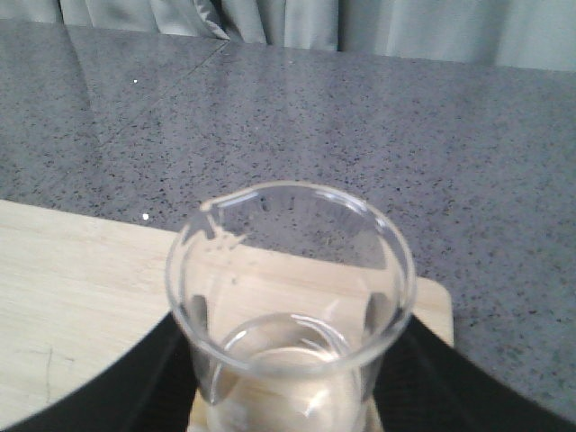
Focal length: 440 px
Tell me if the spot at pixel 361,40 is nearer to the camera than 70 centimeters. yep
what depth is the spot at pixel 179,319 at 8.6 centimeters
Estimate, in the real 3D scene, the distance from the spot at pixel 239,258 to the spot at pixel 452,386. 5.6 centimeters
